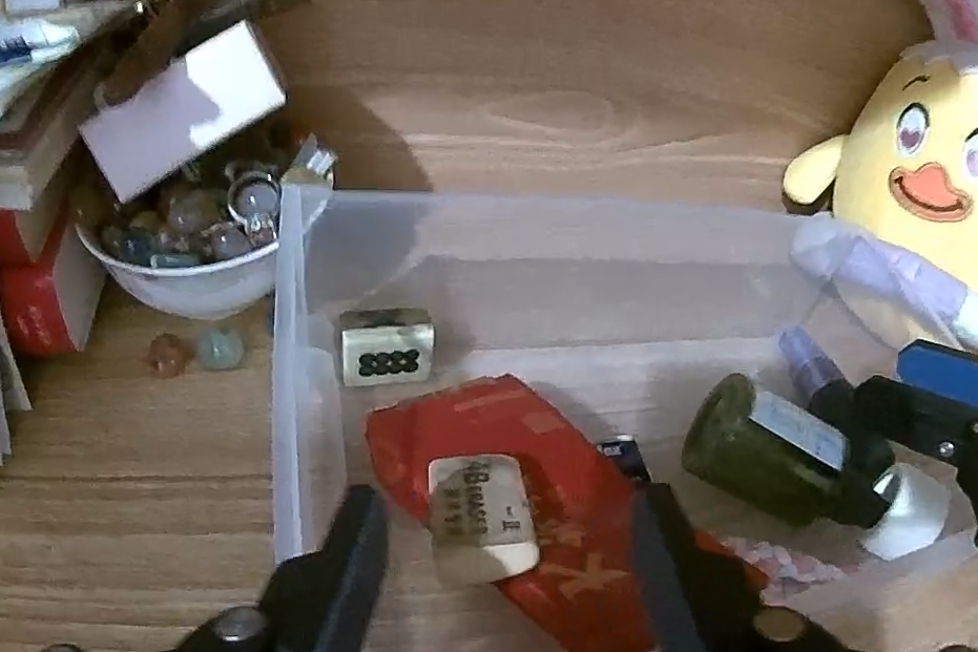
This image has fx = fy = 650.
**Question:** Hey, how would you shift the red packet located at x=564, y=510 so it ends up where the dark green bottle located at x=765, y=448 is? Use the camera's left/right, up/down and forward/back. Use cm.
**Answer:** right 7.3, then up 0.8, then forward 3.9

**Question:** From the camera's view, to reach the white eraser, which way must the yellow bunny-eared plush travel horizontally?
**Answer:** left

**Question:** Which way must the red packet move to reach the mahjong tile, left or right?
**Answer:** left

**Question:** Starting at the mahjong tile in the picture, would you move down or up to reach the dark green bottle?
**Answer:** down

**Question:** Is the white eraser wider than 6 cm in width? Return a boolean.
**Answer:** False

